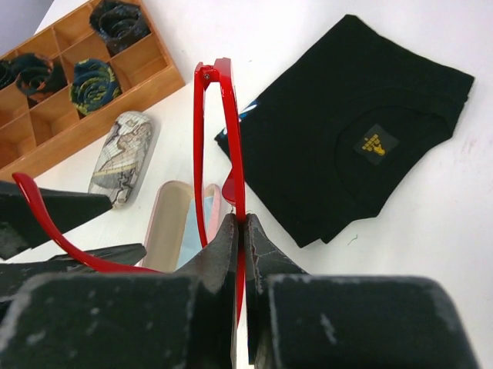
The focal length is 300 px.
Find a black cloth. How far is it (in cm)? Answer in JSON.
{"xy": [334, 134], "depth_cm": 38.2}
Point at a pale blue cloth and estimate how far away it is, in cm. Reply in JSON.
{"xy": [190, 247], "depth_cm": 39.1}
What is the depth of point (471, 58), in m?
0.39
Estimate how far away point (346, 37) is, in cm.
41.3
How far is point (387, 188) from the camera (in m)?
0.35
